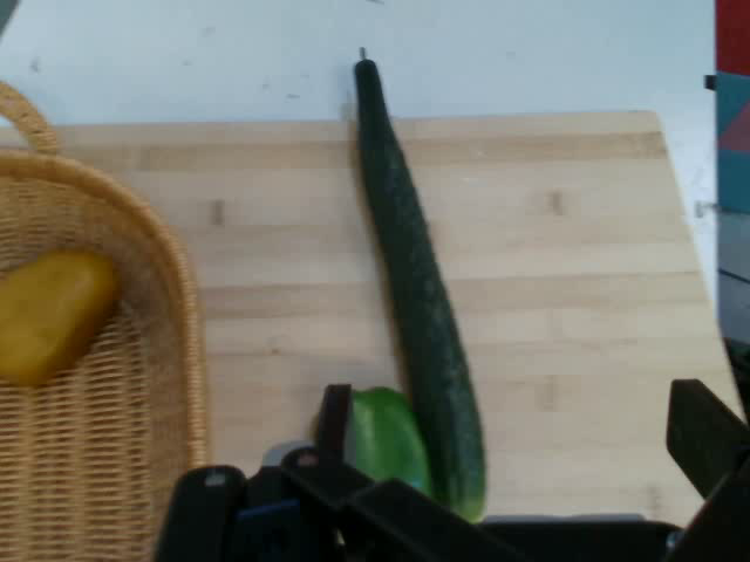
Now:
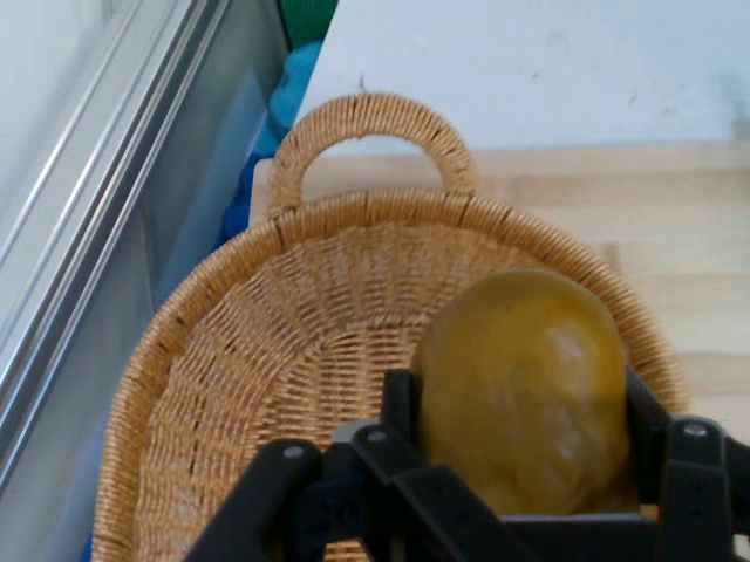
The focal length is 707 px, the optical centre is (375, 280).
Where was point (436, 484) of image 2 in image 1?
on the gripper
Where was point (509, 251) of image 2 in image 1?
[97, 202]
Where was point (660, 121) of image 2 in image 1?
[283, 104]
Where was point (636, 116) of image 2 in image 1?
[265, 100]
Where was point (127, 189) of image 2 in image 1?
out of view
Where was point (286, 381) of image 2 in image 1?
out of view
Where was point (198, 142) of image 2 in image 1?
out of view
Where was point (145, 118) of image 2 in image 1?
out of view
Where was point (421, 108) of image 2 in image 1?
out of view
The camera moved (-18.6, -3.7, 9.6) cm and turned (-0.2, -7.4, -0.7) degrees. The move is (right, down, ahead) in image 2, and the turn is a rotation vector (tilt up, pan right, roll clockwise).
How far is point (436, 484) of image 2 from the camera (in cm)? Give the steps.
Match in image 1: it moves with the camera, so can't triangulate
Depth by eye ≈ 11.2 cm
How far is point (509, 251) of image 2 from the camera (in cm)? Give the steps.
Match in image 1: (97, 202)
Lens distortion: small
Corrected for the turn = (97, 202) rotated by (0.2, 7.4, 0.7) degrees = (199, 200)
Shift in x = 199 − 509 = -310 px
Pixels from centre = 199 − 375 = -176 px
Depth = (focal length × move right − pixels from centre × move ahead) / shift = (707 × (-18.6) − (-176) × 9.6) / (-310) = (-13150.2 − (-1689.6)) / (-310) = -11460.6 / (-310) = 37.0 cm
